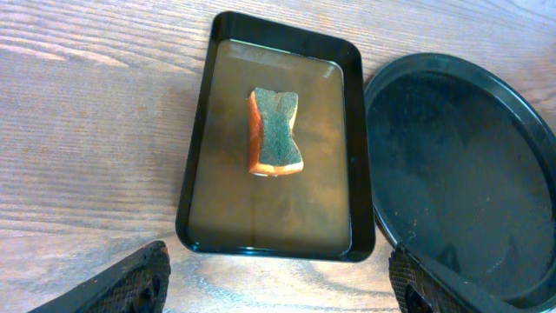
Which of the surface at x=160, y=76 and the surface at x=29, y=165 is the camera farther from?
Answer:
surface at x=160, y=76
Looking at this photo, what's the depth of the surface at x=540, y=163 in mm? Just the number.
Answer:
428
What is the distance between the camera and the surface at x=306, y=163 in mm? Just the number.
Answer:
327
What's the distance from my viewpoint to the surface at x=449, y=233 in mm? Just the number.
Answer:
342
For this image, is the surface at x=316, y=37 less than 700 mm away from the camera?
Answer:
Yes.
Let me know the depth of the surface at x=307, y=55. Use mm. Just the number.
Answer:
382
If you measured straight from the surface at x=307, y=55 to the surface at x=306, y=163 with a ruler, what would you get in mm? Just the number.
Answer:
155
